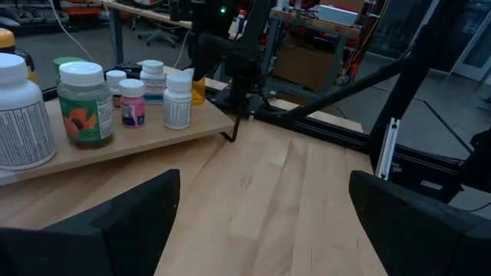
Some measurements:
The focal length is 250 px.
An arrow drawn on the photo from the white bottle near (178, 95) to the cap near (80, 73) points which way horizontally, left or right?
left
Sideways bump of the cap near (80, 73) with the gripper: trailing edge is right or left, camera view?
right
If I slice the image with a vertical cut through the gripper, which piece, left or right, would contain the pinkish bottle near (132, 87)?
left
If this photo were flipped horizontally, which side would the pinkish bottle near (132, 87) be on, right or left?
right
